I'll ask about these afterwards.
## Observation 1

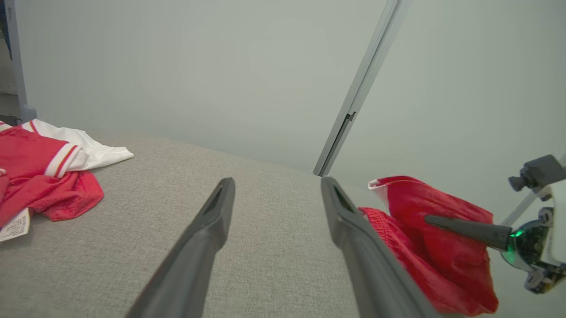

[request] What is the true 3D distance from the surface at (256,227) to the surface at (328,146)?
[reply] approx. 22.7 inches
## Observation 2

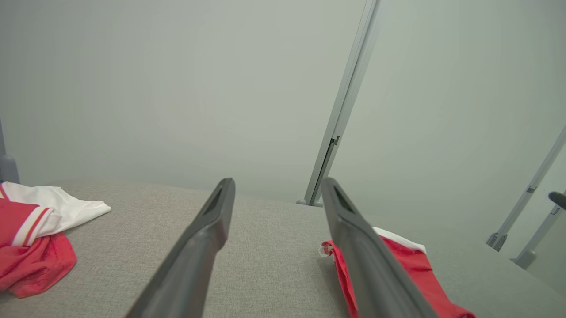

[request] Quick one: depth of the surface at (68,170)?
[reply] approx. 25.9 inches
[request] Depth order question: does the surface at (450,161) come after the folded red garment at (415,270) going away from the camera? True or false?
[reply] true
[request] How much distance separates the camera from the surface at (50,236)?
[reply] approx. 10.1 inches
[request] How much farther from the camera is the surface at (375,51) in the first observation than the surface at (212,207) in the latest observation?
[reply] 22.8 inches
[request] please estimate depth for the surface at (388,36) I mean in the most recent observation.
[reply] approx. 26.1 inches
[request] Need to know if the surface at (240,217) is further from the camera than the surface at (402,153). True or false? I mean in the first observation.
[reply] false
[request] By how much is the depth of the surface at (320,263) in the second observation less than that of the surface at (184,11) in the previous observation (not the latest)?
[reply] 9.7 inches
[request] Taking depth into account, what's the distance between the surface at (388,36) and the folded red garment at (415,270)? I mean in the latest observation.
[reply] approx. 26.8 inches
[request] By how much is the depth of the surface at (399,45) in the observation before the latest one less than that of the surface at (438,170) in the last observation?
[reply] 8.5 inches
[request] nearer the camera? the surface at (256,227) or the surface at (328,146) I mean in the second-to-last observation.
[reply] the surface at (256,227)
